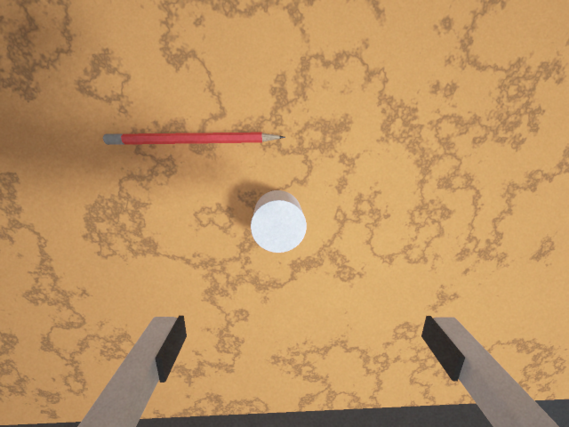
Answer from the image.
Input: From the wrist camera, does the cylinder show up left or right of the gripper?
Output: left
Input: Check whether the end effector's approach axis comes within 2in of the pencil.
Output: no
Input: Is the point at (41, 98) higher or lower than the gripper's aim point in the wrist camera, and by what distance, in inches? No need to be exact.
Output: 4in up
Input: how far do I still have to push forward to be even with the pencil
Report lengths in inches. No need to be exact.
Output: approximately 5in
Input: Are my finger tips less than 20in off from the point at (103, 252)?
Output: yes
Input: The point at (41, 98) is on the left or the right of the end effector?
Output: left
Input: Is the point at (323, 306) at a distance of less than 4.1in from the tips of the gripper fingers?
Output: no
